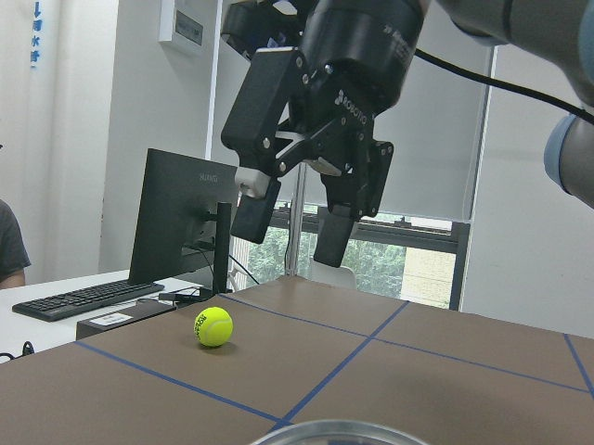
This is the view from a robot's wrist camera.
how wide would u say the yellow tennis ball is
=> about 0.068 meters
